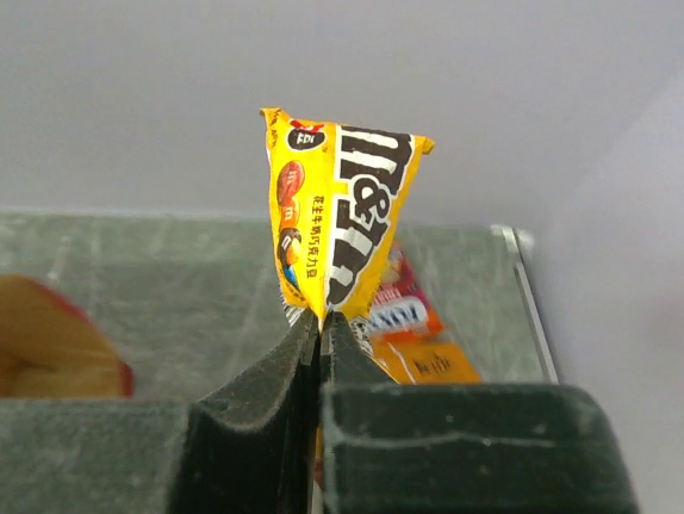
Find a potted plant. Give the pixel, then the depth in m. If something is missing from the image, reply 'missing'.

missing

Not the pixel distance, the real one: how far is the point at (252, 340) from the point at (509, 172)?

approximately 0.381 m

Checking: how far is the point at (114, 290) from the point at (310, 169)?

approximately 0.498 m

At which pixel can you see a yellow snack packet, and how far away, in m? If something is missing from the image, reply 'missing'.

(340, 217), 0.141 m

